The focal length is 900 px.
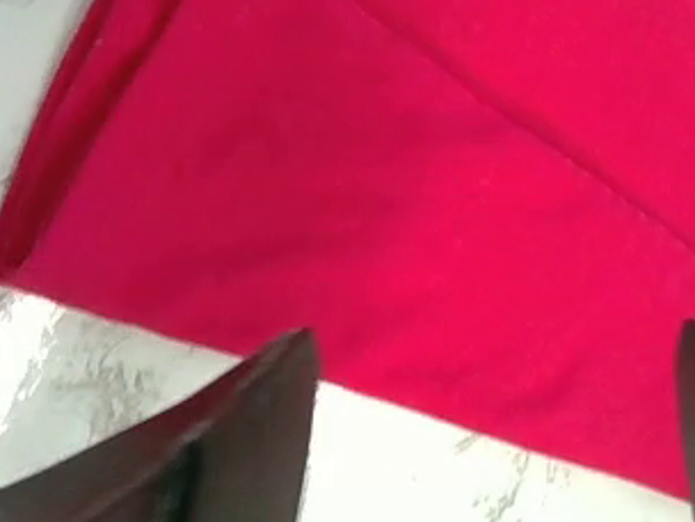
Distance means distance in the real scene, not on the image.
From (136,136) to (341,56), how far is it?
0.062 m

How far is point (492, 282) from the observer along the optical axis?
311 mm

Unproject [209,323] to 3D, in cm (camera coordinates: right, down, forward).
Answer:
(-3.7, 1.7, 25.9)

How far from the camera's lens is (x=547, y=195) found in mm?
315

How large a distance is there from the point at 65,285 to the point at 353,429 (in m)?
0.111

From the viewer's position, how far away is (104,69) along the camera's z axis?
8.92 inches

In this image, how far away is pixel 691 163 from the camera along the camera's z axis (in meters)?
0.353

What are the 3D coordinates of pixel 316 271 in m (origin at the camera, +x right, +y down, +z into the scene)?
(-0.008, 0.003, 0.274)

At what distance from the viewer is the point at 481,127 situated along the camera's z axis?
0.955ft

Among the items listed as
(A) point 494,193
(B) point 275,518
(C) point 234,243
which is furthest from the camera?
(A) point 494,193

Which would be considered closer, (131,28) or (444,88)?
(131,28)

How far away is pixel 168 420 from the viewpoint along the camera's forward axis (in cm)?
10.7

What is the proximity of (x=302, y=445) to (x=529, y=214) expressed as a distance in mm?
191

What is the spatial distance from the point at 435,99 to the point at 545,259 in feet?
0.263

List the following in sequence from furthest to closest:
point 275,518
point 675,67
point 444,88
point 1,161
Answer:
point 675,67 → point 444,88 → point 1,161 → point 275,518

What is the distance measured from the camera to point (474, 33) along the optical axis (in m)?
0.282

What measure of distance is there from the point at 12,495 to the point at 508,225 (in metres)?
0.239

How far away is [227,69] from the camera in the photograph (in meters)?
0.240

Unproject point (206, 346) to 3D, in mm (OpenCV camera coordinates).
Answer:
(-38, 24, 261)

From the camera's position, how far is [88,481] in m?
0.089

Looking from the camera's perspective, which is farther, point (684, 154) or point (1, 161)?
point (684, 154)

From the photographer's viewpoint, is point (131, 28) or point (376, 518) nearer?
point (131, 28)
